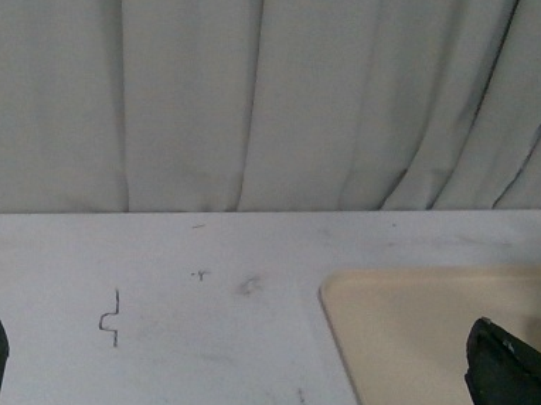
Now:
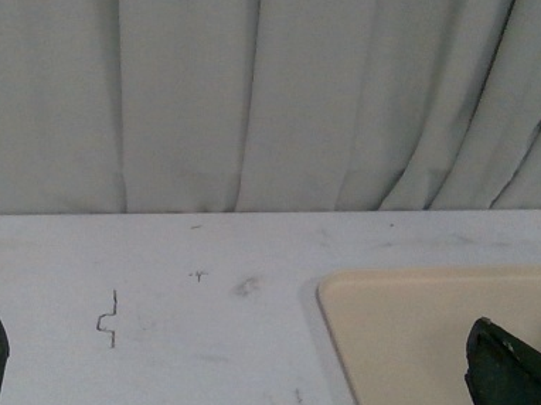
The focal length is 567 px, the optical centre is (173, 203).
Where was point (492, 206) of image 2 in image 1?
[494, 206]
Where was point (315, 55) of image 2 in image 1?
[318, 55]
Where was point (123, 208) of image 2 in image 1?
[126, 207]
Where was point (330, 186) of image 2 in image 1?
[333, 186]
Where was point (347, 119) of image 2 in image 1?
[350, 119]
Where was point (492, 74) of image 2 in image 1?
[495, 74]
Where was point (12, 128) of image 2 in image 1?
[14, 126]
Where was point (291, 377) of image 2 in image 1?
[293, 377]
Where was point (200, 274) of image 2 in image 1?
[202, 273]
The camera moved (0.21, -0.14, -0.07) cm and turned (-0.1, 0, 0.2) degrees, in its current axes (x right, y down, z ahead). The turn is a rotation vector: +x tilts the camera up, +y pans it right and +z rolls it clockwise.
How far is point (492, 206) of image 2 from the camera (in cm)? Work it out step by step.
Same point in image 1: (494, 206)
Lens distortion: small
Corrected for the turn = (494, 206) rotated by (0.1, 0, -0.2) degrees = (494, 204)
Parallax in x = 494 - 492 = 2 px, too small to triangulate
Depth by eye: about 64.0 cm
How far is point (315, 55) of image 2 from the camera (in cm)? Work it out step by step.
Same point in image 1: (318, 55)
Lens distortion: small
Corrected for the turn = (318, 55) rotated by (0.1, 0, -0.2) degrees = (318, 53)
Parallax in x = 318 - 315 = 3 px, too small to triangulate
Depth by eye: about 50.3 cm
